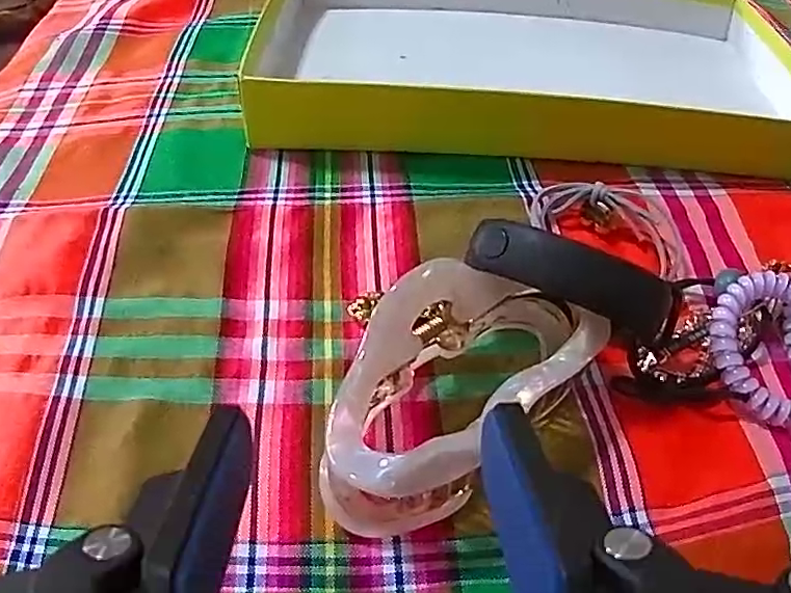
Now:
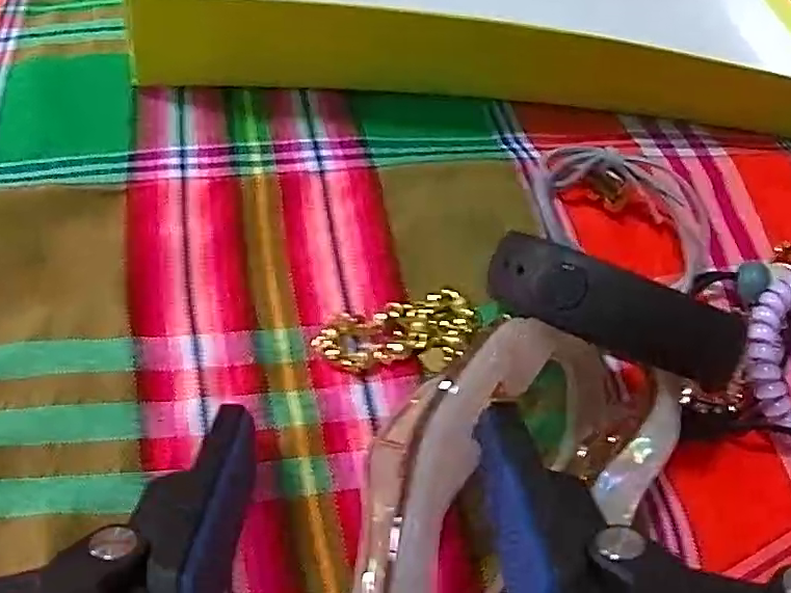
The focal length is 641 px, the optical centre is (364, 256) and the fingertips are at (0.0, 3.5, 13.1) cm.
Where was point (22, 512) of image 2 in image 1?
[126, 398]
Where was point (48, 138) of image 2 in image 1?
[183, 178]
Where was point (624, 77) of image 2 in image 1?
[632, 132]
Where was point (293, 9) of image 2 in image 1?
[365, 90]
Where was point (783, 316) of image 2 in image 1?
[746, 303]
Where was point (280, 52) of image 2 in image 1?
[348, 122]
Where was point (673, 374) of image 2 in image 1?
[591, 313]
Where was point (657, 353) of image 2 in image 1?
[579, 297]
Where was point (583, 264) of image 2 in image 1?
[514, 232]
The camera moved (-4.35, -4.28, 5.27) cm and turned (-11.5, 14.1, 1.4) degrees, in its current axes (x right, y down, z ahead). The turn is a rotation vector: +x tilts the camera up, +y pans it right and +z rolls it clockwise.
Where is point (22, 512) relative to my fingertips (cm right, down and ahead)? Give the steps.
Same point in image 1: (126, 398)
Lens distortion: too large to triangulate
Estimated depth ≈ 11.1 cm
Right of the camera ≈ -7.1 cm
Down from the camera ≈ 5.3 cm
From the fingertips = (right, down, depth) - fingertips = (-7.1, 5.3, 11.1) - (0.0, 3.5, 13.1) = (-7.1, 1.8, -2.0) cm
Is that point where the fingertips would close? no
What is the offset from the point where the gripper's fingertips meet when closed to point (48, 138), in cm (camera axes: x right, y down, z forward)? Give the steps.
Same point in image 1: (183, 178)
Lens distortion: too large to triangulate
Estimated depth ≈ 16.3 cm
Right of the camera ≈ -8.9 cm
Down from the camera ≈ -3.3 cm
From the fingertips = (right, down, depth) - fingertips = (-8.9, -3.3, 16.3) - (0.0, 3.5, 13.1) = (-8.9, -6.8, 3.2) cm
Is that point where the fingertips would close? no
